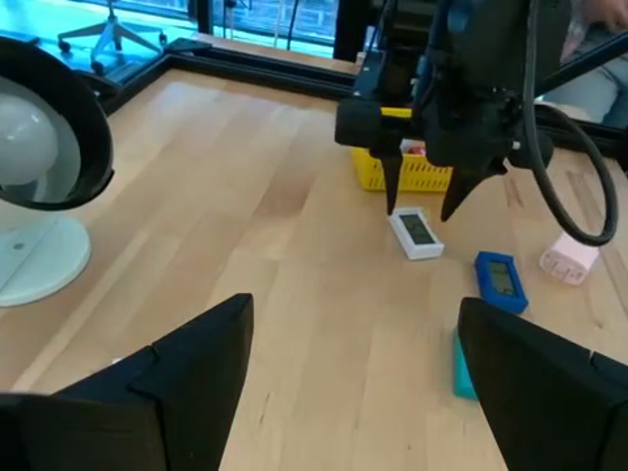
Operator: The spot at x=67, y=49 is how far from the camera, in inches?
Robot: About 108.9 in
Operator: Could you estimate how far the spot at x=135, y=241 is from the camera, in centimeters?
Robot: About 39.6 cm
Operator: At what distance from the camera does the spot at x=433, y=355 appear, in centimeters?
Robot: About 34.0 cm
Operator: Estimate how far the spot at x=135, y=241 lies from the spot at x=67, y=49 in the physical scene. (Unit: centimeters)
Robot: About 303.8 cm
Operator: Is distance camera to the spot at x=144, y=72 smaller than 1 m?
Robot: Yes
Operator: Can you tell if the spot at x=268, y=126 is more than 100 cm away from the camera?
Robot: No
